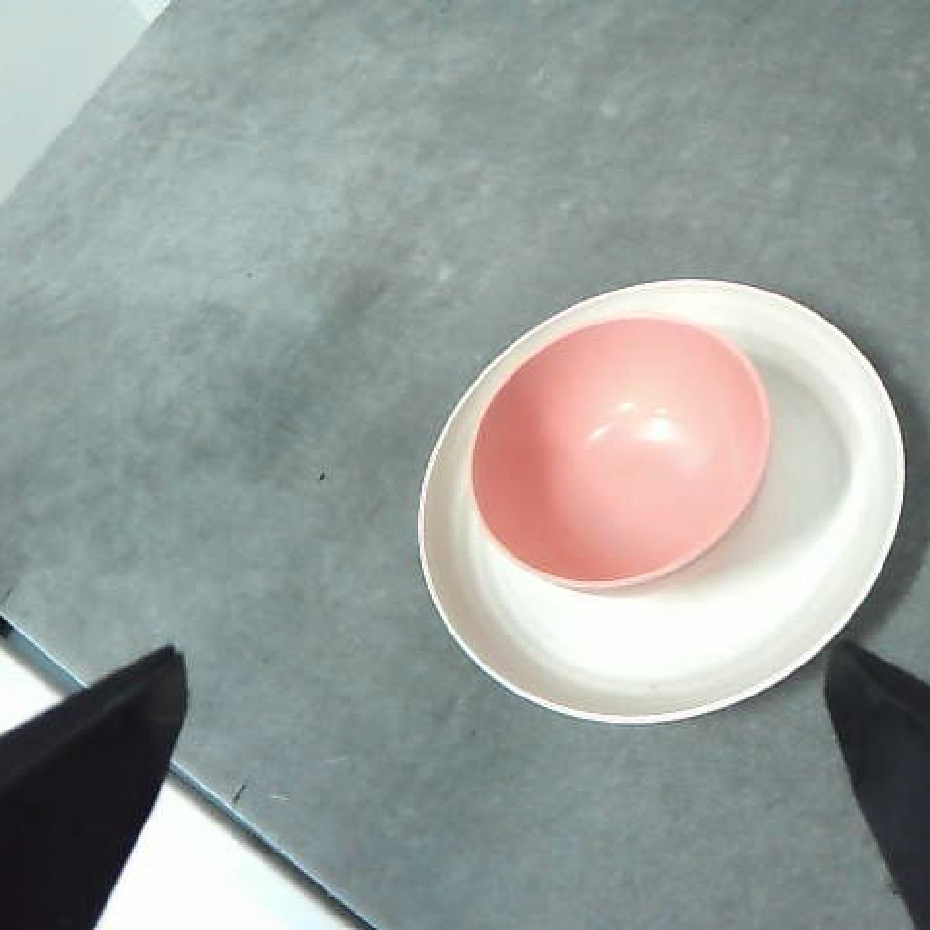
Give the horizontal direction the bowl at (620, 446) has to move in to be centred in the image.
Left
Should the robot move its gripper left or right to get away from the white plate at (686, 644)?
Left
In the photo, compared with the white plate at (686, 644), is the bowl at (620, 446) down or up?
Up
